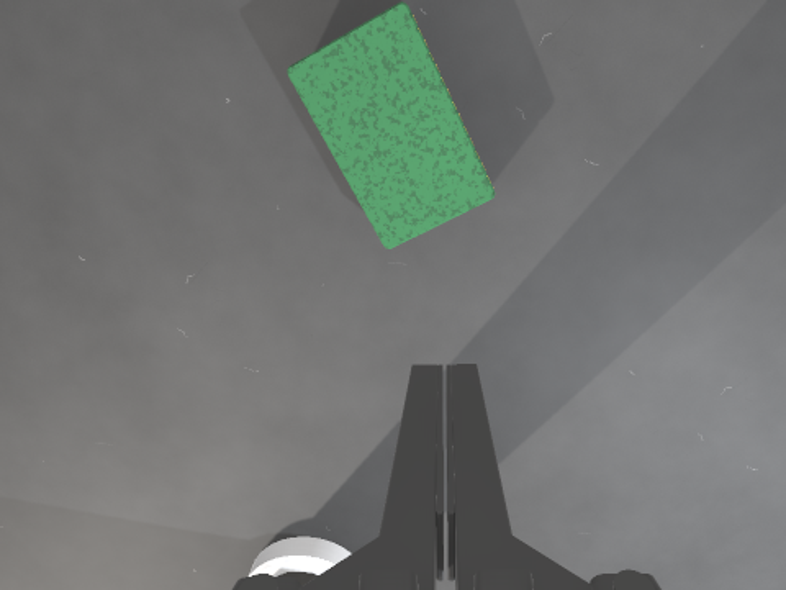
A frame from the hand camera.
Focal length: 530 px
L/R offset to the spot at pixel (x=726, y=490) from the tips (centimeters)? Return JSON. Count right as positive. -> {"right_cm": 19.9}
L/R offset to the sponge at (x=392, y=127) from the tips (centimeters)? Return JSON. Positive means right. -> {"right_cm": -2.5}
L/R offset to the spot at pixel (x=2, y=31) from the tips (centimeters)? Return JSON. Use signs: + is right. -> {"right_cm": -22.8}
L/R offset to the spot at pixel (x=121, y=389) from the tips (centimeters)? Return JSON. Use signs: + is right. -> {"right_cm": -21.3}
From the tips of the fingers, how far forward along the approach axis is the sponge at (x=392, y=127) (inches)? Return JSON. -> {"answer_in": 6.7}
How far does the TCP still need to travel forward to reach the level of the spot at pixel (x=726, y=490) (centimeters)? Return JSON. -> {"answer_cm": 19.2}
